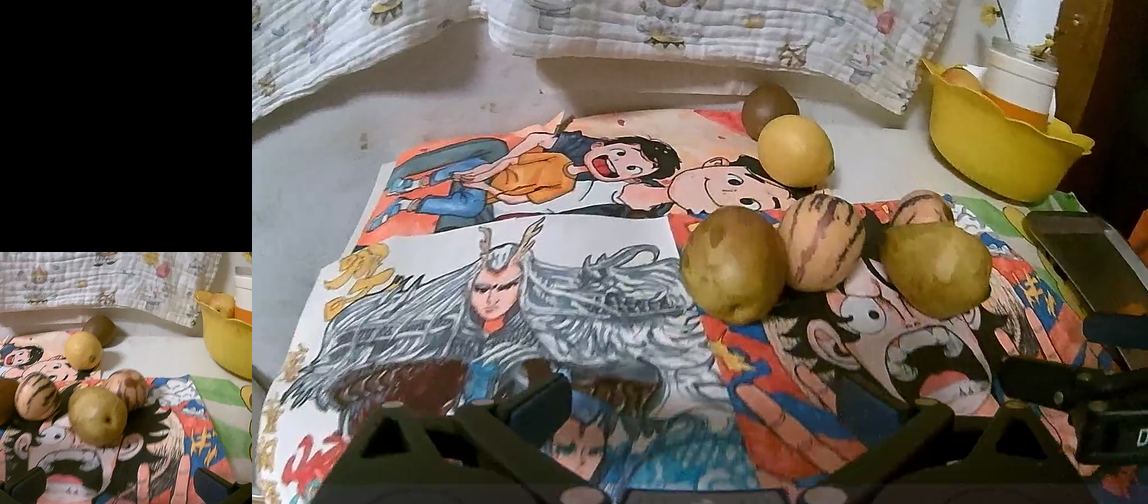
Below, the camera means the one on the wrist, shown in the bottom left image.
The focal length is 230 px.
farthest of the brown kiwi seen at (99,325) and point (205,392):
the brown kiwi seen at (99,325)
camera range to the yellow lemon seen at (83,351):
312 mm
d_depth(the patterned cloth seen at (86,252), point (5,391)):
113 mm
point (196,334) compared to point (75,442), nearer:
point (75,442)
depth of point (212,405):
262 mm
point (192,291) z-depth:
370 mm
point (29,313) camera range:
403 mm
